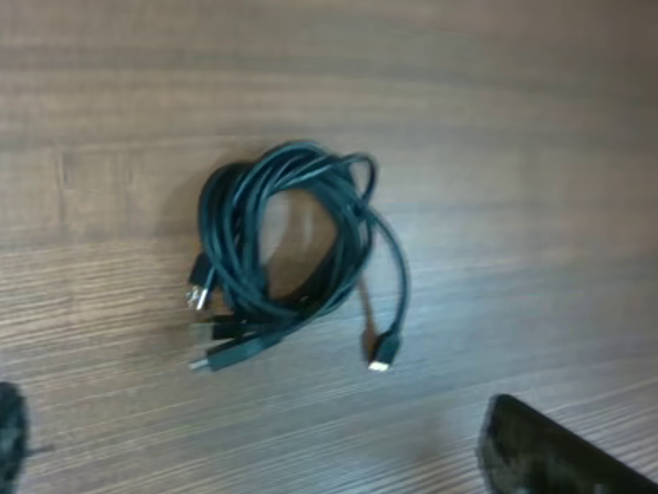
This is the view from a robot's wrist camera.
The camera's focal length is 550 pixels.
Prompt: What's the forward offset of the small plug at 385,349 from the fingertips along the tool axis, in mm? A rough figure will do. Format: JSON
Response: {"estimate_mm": 223}

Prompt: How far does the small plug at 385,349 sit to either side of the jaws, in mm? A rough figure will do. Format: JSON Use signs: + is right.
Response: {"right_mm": 84}

